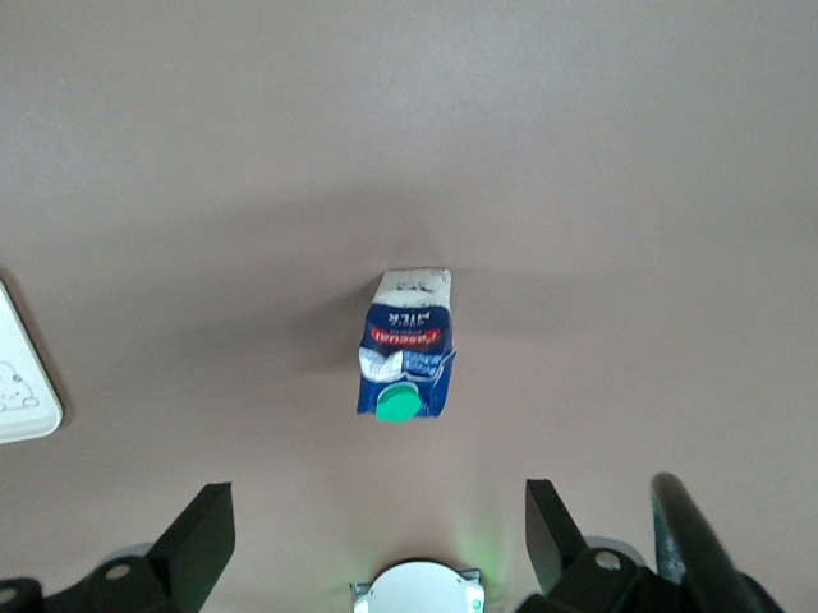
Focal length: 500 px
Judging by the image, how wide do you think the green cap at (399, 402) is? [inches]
1.3
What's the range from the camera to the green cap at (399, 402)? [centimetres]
37.9
